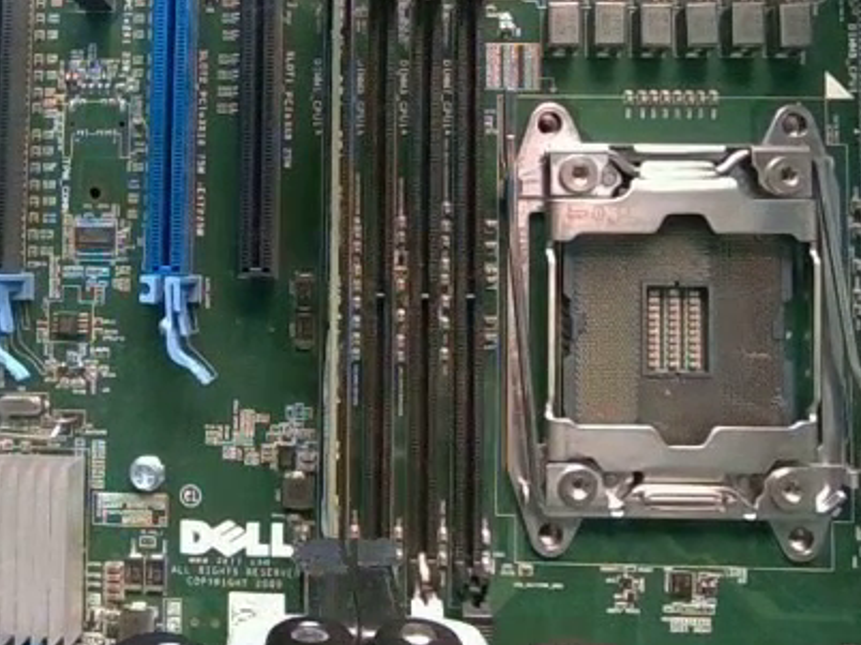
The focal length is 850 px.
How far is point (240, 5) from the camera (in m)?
0.198
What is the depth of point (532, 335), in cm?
19.4
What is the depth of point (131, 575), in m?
0.197
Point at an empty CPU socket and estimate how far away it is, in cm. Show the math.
Location: (684, 328)
Opposite edges: (675, 518), (679, 147)
Size in the image = √((679 - 675)² + (518 - 147)²) = 371 px
Actual size ≈ 8.4 cm
Distance = focal length × actual size / size in the image = 850 × 8.4 / 371 = 19.2 cm
